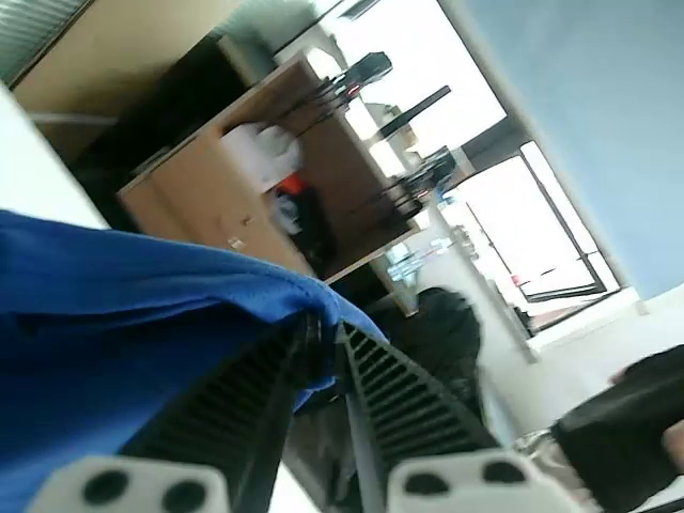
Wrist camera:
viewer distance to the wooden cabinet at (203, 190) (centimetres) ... 172
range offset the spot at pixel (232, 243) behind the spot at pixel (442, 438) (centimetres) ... 164
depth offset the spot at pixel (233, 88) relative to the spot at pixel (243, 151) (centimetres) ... 37
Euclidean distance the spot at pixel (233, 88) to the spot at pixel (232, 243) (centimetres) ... 78
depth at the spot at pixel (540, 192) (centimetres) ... 282
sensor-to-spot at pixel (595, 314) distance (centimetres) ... 283
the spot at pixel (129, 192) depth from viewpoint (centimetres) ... 183
